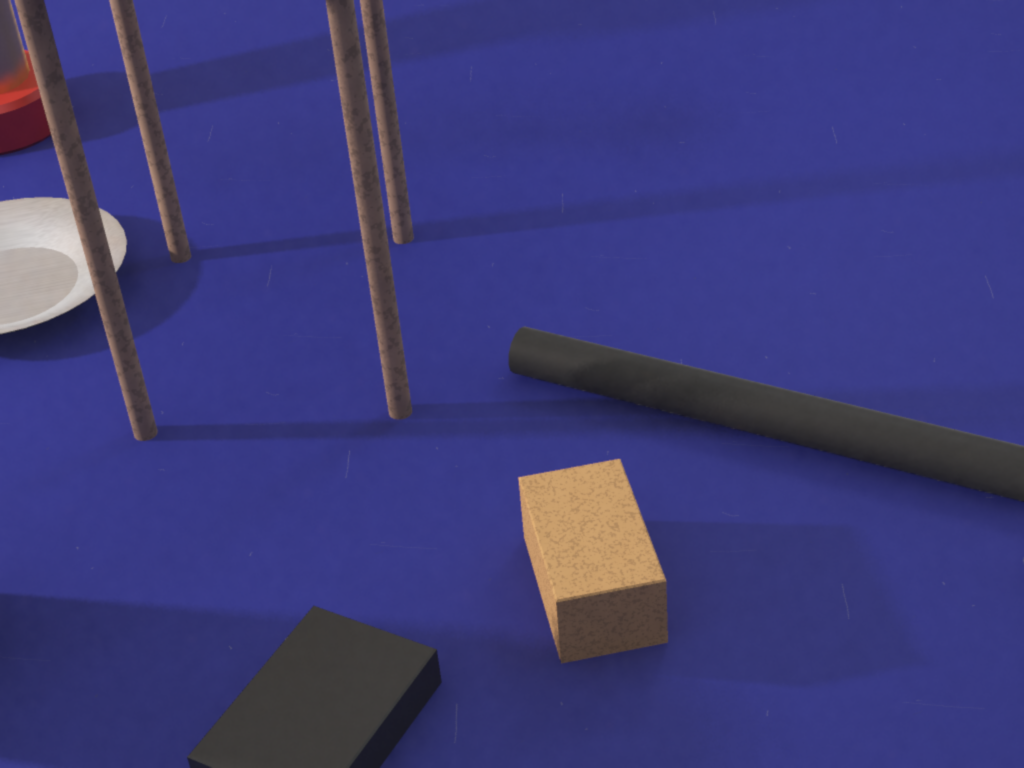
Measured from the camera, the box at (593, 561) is 28.6 inches away.
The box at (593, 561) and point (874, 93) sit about 19.4 inches from each other.
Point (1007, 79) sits 43.2 inches from the camera.
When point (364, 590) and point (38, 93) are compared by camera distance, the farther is point (38, 93).
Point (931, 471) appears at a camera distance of 31.3 inches.
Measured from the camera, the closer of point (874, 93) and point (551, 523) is point (551, 523).
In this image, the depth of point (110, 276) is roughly 32.1 inches.
